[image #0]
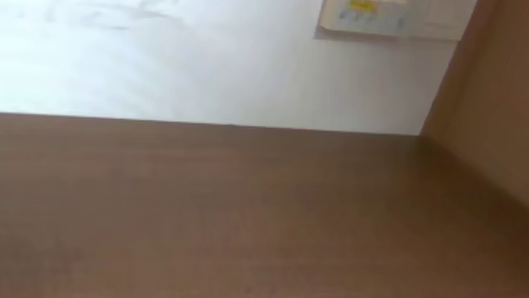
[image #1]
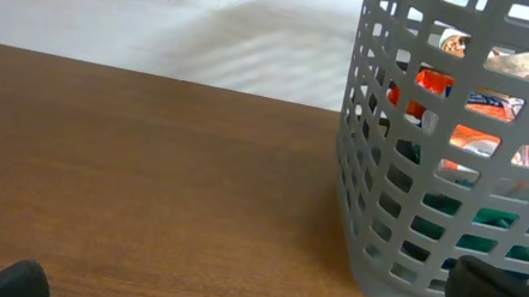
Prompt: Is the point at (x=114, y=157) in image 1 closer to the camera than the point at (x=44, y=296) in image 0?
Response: No

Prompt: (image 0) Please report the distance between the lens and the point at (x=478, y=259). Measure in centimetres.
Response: 50.6

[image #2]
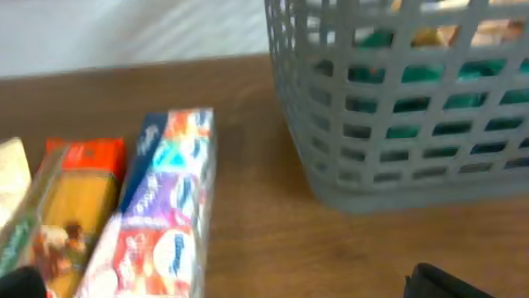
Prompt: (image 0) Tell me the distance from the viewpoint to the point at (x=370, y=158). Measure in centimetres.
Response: 67.6

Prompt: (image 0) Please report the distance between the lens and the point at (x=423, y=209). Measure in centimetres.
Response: 57.5

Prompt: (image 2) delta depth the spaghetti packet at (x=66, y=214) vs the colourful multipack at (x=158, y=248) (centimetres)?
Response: 5.4

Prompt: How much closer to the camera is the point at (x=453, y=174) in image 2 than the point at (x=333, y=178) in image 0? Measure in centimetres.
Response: 30.6

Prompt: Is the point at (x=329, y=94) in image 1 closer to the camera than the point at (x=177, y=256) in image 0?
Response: No

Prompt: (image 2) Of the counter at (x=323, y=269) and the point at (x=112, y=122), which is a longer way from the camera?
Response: point at (x=112, y=122)

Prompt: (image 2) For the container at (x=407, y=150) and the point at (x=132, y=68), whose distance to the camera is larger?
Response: point at (x=132, y=68)

